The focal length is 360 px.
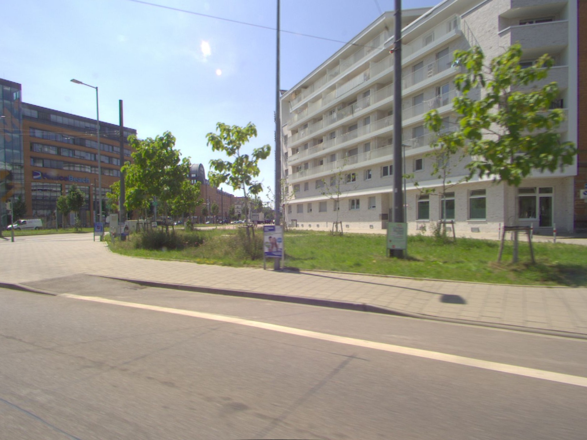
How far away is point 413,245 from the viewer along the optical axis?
694 inches

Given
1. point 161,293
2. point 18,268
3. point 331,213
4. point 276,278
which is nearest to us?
point 161,293

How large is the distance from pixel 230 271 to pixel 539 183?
84.4ft

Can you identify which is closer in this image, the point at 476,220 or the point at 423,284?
the point at 423,284

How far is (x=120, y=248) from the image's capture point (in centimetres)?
1715

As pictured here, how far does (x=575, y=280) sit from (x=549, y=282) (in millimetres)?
756

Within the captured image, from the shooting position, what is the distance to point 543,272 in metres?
9.10

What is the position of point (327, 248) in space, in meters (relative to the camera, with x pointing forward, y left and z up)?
(16.66, -1.55, -1.25)

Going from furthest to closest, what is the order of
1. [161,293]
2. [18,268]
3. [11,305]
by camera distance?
[18,268] > [161,293] > [11,305]

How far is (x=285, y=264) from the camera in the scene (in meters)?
11.0

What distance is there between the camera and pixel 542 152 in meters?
8.99

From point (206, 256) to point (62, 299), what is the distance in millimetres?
5720

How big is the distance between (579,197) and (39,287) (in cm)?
3076

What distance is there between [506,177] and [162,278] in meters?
9.03

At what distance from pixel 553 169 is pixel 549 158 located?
265mm

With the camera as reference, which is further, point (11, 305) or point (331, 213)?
point (331, 213)

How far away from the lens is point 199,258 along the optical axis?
40.7 feet

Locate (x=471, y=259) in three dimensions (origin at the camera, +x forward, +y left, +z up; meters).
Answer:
(11.63, -5.59, -1.20)

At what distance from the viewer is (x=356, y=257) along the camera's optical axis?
36.7ft

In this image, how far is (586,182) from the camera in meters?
25.4

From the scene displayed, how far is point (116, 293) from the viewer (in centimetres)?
807

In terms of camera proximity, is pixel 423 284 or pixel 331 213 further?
pixel 331 213

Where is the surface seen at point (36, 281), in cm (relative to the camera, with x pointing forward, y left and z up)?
(923, 684, -156)
